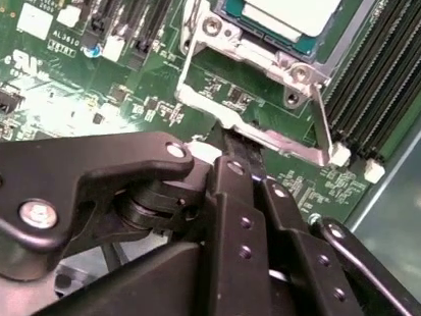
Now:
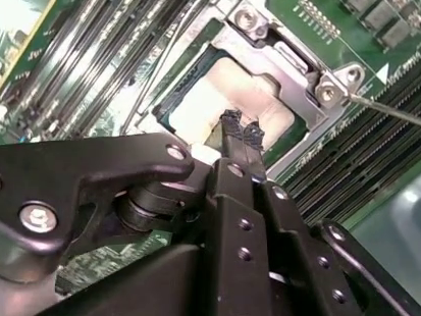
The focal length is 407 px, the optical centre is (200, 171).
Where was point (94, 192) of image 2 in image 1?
on the gripper
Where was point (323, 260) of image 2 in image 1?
on the gripper
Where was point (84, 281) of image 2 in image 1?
hidden
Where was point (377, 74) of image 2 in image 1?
out of view
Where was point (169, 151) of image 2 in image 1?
on the gripper
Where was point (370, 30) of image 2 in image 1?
out of view
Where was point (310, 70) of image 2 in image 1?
out of view
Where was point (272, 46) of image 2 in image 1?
out of view
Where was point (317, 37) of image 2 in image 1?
out of view
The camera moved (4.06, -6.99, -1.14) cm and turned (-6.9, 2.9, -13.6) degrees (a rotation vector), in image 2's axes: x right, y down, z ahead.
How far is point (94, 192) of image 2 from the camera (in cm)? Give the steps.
Same point in image 1: it moves with the camera, so can't triangulate
Depth ~ 9.1 cm
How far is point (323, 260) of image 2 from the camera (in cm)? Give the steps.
Same point in image 1: it moves with the camera, so can't triangulate
Depth ~ 9.6 cm
